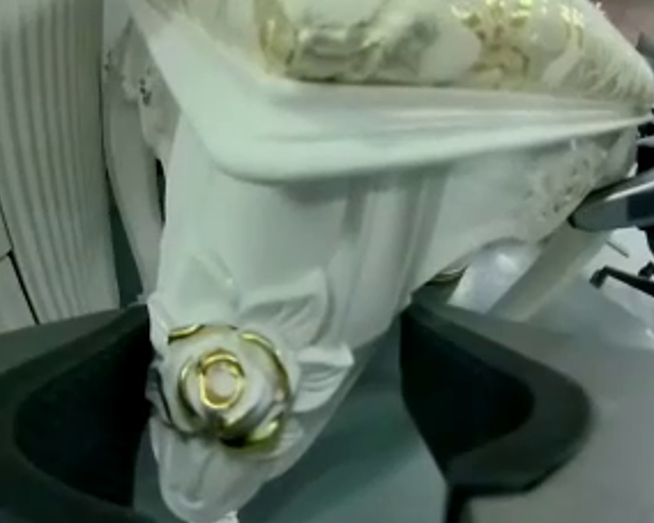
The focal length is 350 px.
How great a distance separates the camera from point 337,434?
427 millimetres

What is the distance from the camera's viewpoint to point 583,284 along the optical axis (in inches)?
29.95

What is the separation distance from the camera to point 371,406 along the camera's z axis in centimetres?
46.3

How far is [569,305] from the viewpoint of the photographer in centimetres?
70.8
